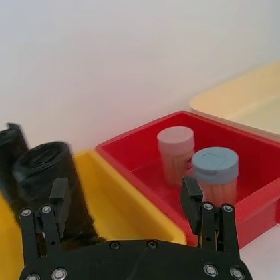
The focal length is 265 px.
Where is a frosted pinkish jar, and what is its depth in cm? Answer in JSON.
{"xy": [175, 154], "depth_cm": 36.4}
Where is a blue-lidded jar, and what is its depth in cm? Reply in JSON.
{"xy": [215, 172], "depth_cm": 28.3}
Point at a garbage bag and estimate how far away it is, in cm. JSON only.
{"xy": [42, 164], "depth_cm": 20.5}
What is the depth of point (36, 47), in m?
0.398
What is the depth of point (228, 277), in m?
0.099
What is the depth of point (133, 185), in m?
0.314
